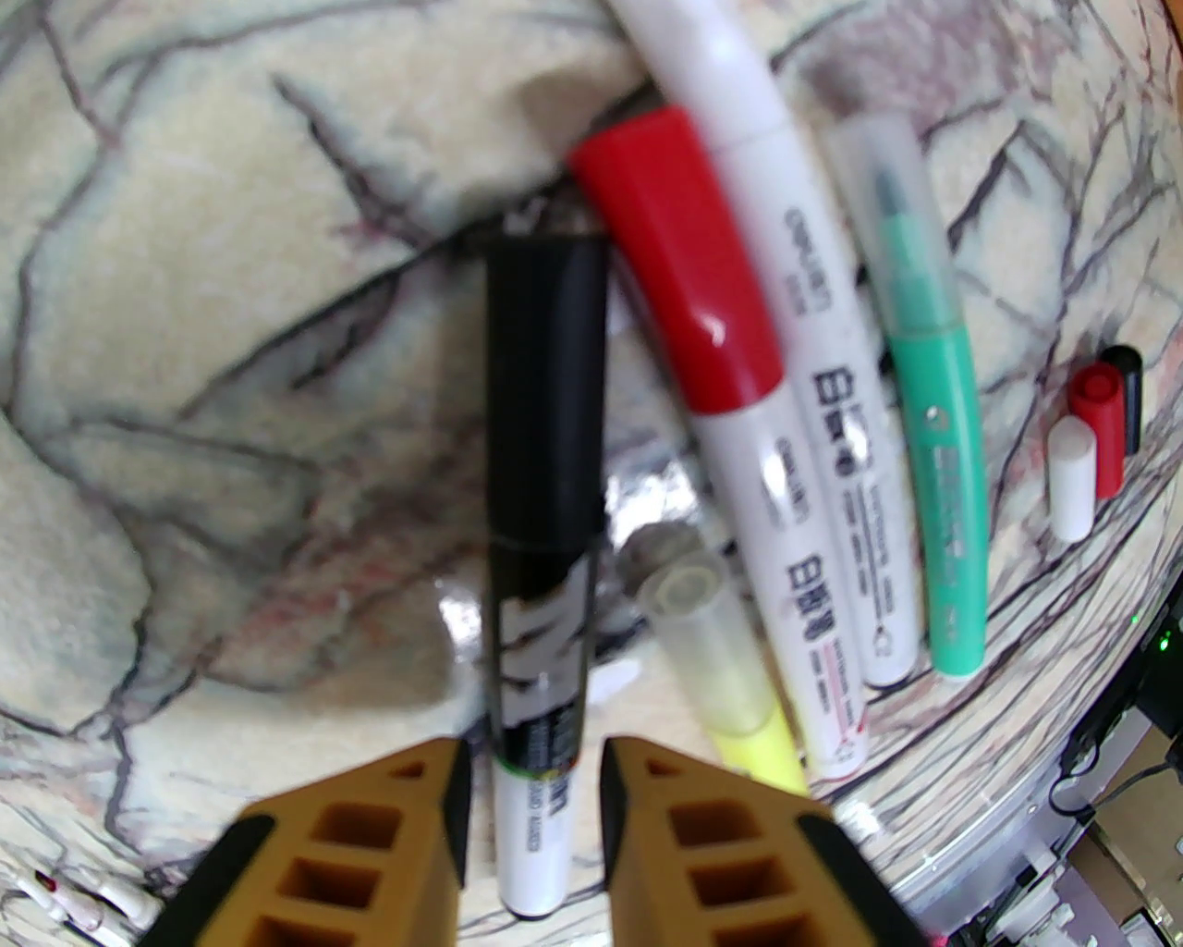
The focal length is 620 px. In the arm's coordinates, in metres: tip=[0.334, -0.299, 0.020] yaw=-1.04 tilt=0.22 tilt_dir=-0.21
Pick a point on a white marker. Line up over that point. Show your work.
White marker: at (796, 575)
Spot straight below the gripper: (506, 739)
Offset right in the picture ≈ 0.043 m
Offset up in the picture ≈ 0.028 m
Picture right, in the arm's axes = (cos(yaw), sin(yaw)) = (cos(-1.04), sin(-1.04)) = (0.506, -0.862)
Picture up, in the arm's axes = (-sin(yaw), cos(yaw)) = (0.862, 0.506)
Move = offset right · picture right + offset up · picture up = 0.043 · (0.506, -0.862) + 0.028 · (0.862, 0.506) = (0.046, -0.023) m
New position = tip + move = (0.334, -0.299) + (0.046, -0.023) = (0.380, -0.322) m
Length of the move = √(0.046² + (-0.023)²) = 0.051 m
Lined up to begin with (within 0.02 m)? 0.051 ≥ 0.02, so no
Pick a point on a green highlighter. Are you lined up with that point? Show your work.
Green highlighter: at (944, 483)
Spot straight below the gripper: (506, 739)
Offset right in the picture ≈ 0.080 m
Offset up in the picture ≈ 0.039 m
Picture right, in the arm's axes = (cos(yaw), sin(yaw)) = (cos(-1.04), sin(-1.04)) = (0.506, -0.862)
Picture up, in the arm's axes = (-sin(yaw), cos(yaw)) = (0.862, 0.506)
Move = offset right · picture right + offset up · picture up = 0.080 · (0.506, -0.862) + 0.039 · (0.862, 0.506) = (0.074, -0.049) m
New position = tip + move = (0.334, -0.299) + (0.074, -0.049) = (0.408, -0.348) m
Length of the move = √(0.074² + (-0.049)²) = 0.089 m
Lined up (within 0.02 m)? 0.089 ≥ 0.02, so no
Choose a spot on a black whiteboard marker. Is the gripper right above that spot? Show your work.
Black whiteboard marker: at (541, 631)
Spot straight below the gripper: (506, 739)
Offset right in the picture ≈ 0.004 m
Offset up in the picture ≈ 0.026 m
Picture right, in the arm's axes = (cos(yaw), sin(yaw)) = (cos(-1.04), sin(-1.04)) = (0.506, -0.862)
Picture up, in the arm's axes = (-sin(yaw), cos(yaw)) = (0.862, 0.506)
Move = offset right · picture right + offset up · picture up = 0.004 · (0.506, -0.862) + 0.026 · (0.862, 0.506) = (0.024, 0.010) m
New position = tip + move = (0.334, -0.299) + (0.024, 0.010) = (0.358, -0.289) m
Length of the move = √(0.024² + 0.010²) = 0.026 m
Lined up (within 0.02 m)? 0.026 ≥ 0.02, so no
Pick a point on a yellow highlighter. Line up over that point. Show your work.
Yellow highlighter: at (749, 731)
Spot straight below the gripper: (506, 739)
Offset right in the picture ≈ 0.044 m
Offset up in the picture ≈ -0.007 m
Picture right, in the arm's axes = (cos(yaw), sin(yaw)) = (cos(-1.04), sin(-1.04)) = (0.506, -0.862)
Picture up, in the arm's axes = (-sin(yaw), cos(yaw)) = (0.862, 0.506)
Move = offset right · picture right + offset up · picture up = 0.044 · (0.506, -0.862) + (-0.007) · (0.862, 0.506) = (0.016, -0.041) m
New position = tip + move = (0.334, -0.299) + (0.016, -0.041) = (0.350, -0.340) m
Length of the move = √(0.016² + (-0.041)²) = 0.044 m
Lined up to begin with (within 0.02 m)? 0.044 ≥ 0.02, so no
